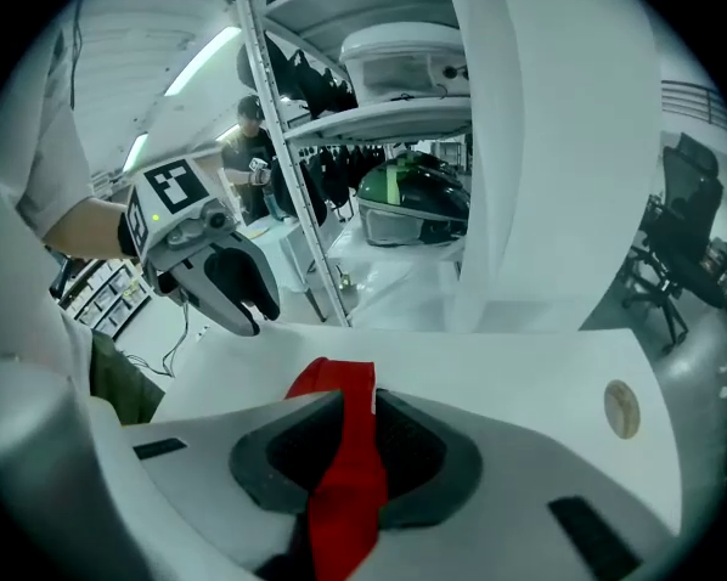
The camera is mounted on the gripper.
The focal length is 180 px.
Operator: what is distance of the surface at 321,244 to the camera
Use metres. Answer in a sentence.
Robot: That's 0.600 m.
Operator: The surface at 338,332 is how far from the surface at 321,244 (metres)? Tell me briefly.
Robot: About 0.465 m.
Operator: If I'm looking through this camera, how far away is the surface at 192,257 (metres)? Answer in a sentence.
Robot: That's 0.136 m.
Operator: which is deeper the surface at 231,409 or the surface at 418,247
Answer in a sentence.
Robot: It would be the surface at 418,247.
